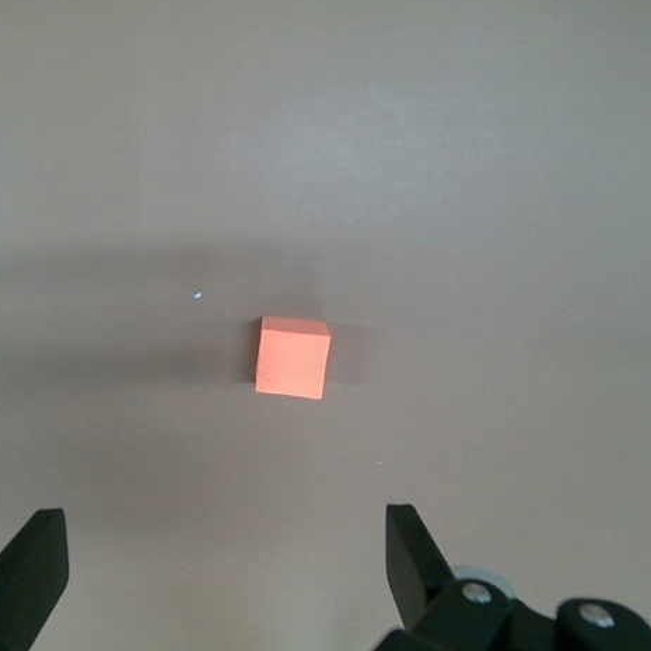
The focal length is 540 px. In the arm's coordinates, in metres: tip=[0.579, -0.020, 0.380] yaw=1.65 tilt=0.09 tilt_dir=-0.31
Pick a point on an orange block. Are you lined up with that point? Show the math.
Orange block: at (293, 359)
Where the gripper would land: (260, 302)
Error right in the picture ~ 0.031 m
Error up in the picture ~ -0.043 m
Picture right, in the arm's axes = (cos(yaw), sin(yaw)) = (cos(1.65), sin(1.65)) = (-0.079, 0.997)
Picture up, in the arm's axes = (-sin(yaw), cos(yaw)) = (-0.997, -0.079)
Move = error right * picture right + error up * picture up = 0.031 * (-0.079, 0.997) + (-0.043) * (-0.997, -0.079) = (0.040, 0.034) m
New position = tip + move = (0.579, -0.020) + (0.040, 0.034) = (0.619, 0.014) m
Distance to move = sqrt(0.040**2 + 0.034**2) = 0.052 m
Lined up (within 0.02 m)? 0.052 >= 0.02, so no
